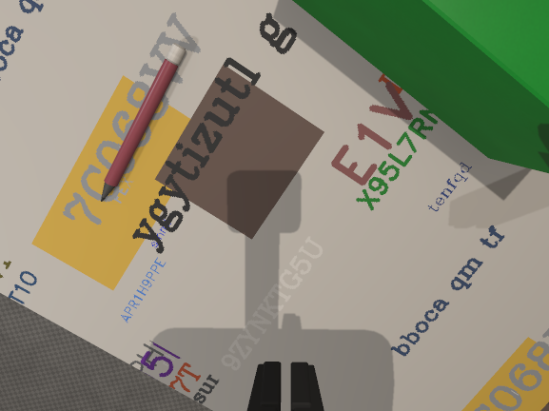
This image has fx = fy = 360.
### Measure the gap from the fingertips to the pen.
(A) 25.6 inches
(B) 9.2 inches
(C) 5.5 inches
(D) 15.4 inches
(C)

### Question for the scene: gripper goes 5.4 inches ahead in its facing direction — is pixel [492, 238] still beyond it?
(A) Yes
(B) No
(B)

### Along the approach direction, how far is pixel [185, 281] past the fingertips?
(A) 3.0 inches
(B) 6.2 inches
(A)

